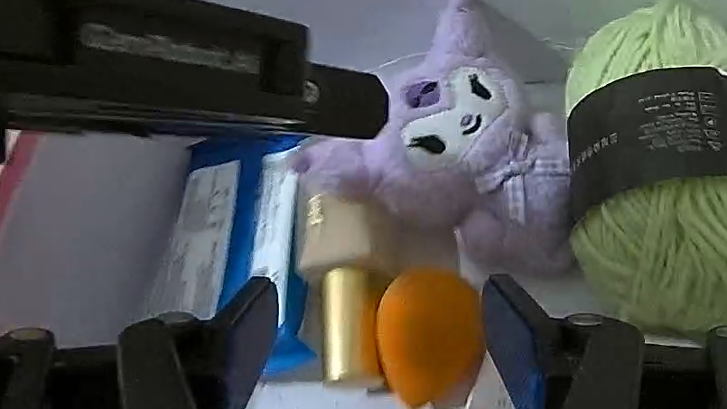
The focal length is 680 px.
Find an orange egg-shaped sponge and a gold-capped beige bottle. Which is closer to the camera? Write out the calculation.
Orange egg-shaped sponge: at (431, 324), depth: about 23.3 cm
Gold-capped beige bottle: at (346, 238), depth: about 26.2 cm
Comparison: 23.3 < 26.2
Answer: orange egg-shaped sponge
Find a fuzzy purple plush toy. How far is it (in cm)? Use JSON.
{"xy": [461, 156], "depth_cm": 25.2}
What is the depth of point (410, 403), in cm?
23.6
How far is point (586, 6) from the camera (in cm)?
25.9
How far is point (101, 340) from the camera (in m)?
0.28
